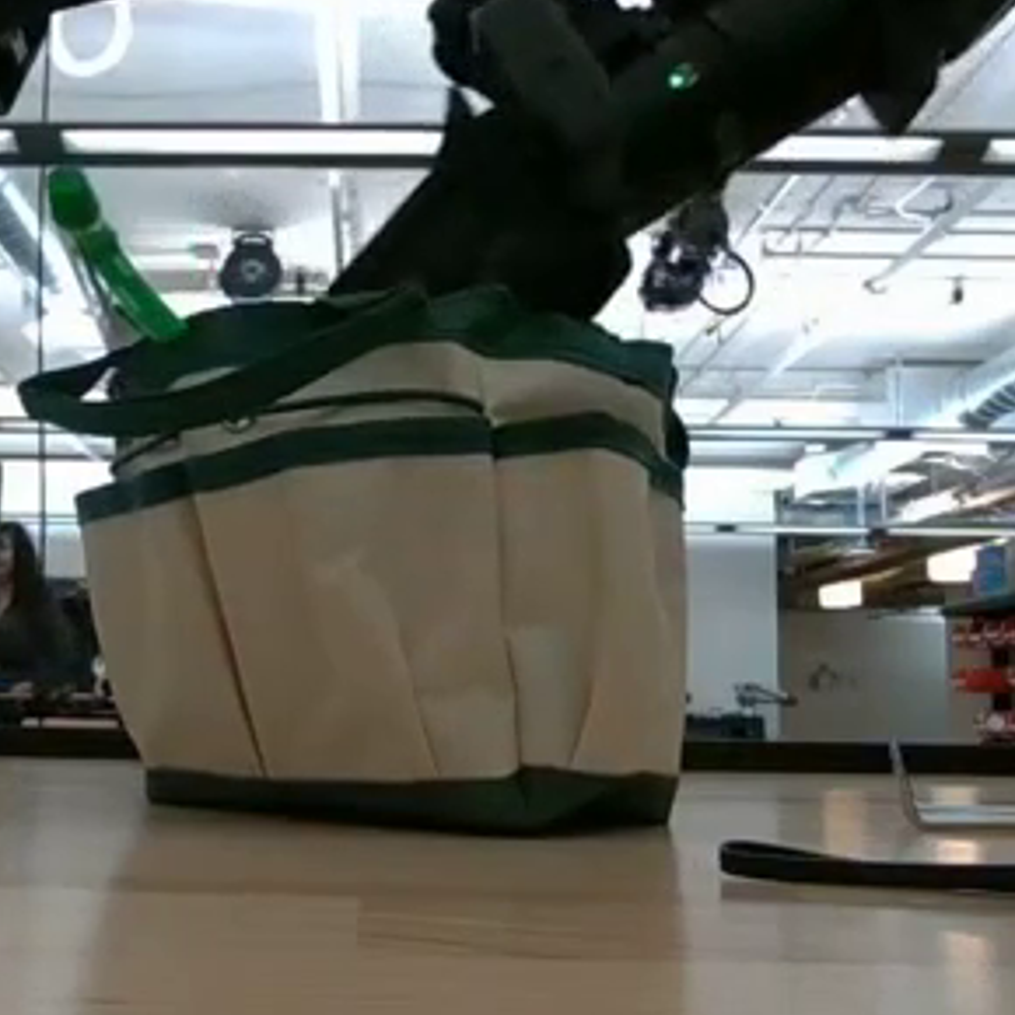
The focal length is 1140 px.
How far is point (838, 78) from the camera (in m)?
0.38
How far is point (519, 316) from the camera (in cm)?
43.4
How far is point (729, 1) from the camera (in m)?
0.38
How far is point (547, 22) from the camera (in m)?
0.31
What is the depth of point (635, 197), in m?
0.38
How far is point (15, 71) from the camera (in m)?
0.47
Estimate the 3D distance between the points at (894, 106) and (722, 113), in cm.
6.8
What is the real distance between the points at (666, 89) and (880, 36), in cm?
7.3
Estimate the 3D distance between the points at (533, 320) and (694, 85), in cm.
10.1
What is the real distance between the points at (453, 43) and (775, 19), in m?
0.11
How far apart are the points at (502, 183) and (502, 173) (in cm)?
0.3
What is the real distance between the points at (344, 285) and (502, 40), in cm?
9.6
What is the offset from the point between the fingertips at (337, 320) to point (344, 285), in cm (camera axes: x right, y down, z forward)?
0.3, -0.5, -2.8
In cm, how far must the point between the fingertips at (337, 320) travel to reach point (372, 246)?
3.9
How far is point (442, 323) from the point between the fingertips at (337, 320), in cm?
4.4
